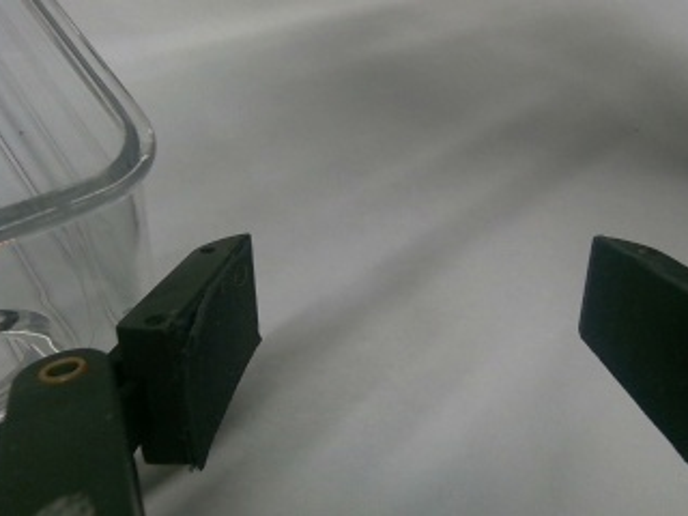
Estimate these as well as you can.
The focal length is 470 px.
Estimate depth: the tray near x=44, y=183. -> It's roughly 13.7 cm from the lens.
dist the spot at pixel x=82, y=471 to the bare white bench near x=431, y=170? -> It comes to 15.4 cm.
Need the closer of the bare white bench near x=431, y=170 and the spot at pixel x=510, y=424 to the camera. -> Should be the spot at pixel x=510, y=424.
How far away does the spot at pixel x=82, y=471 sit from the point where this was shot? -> I'd estimate 5.0 cm.
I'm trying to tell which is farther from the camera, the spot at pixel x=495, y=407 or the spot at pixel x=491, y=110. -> The farther one is the spot at pixel x=491, y=110.
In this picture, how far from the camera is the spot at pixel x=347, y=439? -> Depth: 12.3 cm.
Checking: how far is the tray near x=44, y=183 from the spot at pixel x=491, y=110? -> Around 17.3 cm, point to point.
